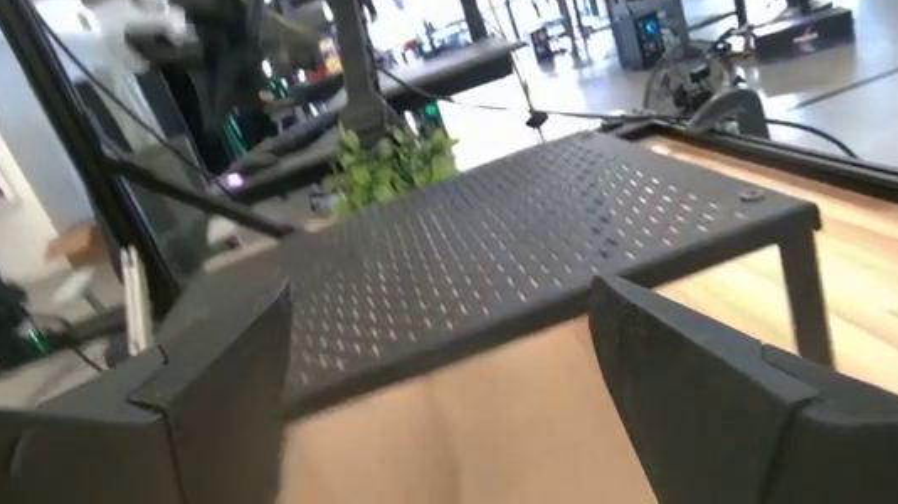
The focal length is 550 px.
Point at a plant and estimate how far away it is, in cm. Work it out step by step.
Location: (385, 168)
Edge pixels: (336, 171), (455, 165)
Apparent span = sqrt((455 - 336)^2 + (171 - 165)^2) = 119 px
Physical span: about 13.3 cm
Distance from the camera = focal length * physical span / apparent span = 550 * 13.3 / 119 = 61.5 cm
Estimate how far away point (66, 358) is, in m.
0.790
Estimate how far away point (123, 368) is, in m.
0.066
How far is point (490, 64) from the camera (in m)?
1.111
